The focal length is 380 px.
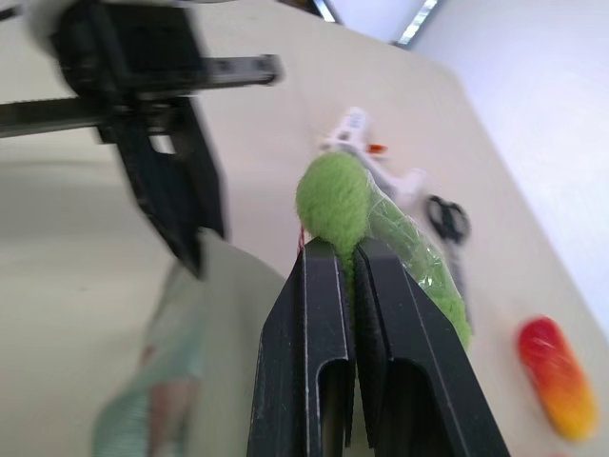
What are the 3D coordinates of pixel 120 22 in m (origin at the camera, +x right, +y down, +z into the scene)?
(-0.060, -0.069, 0.125)

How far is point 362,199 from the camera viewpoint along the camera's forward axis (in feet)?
0.315

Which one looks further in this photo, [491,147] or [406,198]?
[491,147]

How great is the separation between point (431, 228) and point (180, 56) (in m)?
0.384

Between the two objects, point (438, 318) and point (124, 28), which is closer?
point (438, 318)

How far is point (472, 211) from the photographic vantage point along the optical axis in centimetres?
52.5

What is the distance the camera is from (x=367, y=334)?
67 millimetres

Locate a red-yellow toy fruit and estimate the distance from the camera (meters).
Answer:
[559, 378], 0.357 meters

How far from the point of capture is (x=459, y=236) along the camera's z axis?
1.551 ft

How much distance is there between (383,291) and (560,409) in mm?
399

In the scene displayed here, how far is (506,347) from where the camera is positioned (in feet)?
1.330

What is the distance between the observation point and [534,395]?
1.258ft

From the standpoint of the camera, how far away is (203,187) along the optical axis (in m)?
0.152

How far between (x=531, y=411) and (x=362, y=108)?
419 mm

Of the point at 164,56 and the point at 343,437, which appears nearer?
the point at 343,437

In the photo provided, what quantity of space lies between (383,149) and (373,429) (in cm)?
47.3

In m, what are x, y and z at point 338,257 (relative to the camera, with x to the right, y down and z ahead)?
(0.009, 0.006, 0.085)

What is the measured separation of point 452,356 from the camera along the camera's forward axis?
6.0 centimetres
